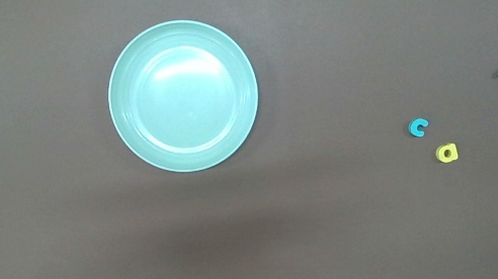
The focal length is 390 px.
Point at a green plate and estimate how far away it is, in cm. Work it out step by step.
Location: (183, 94)
Edges: (183, 20), (183, 171)
Size in pixels = 171 - 20 = 151 px
Actual size ~ 19.9 cm
Depth = focal length * actual size / size in pixels = 390 * 19.9 / 151 = 51.4 cm
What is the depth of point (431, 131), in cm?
54.0
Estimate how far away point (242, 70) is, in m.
0.517
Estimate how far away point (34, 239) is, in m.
0.590
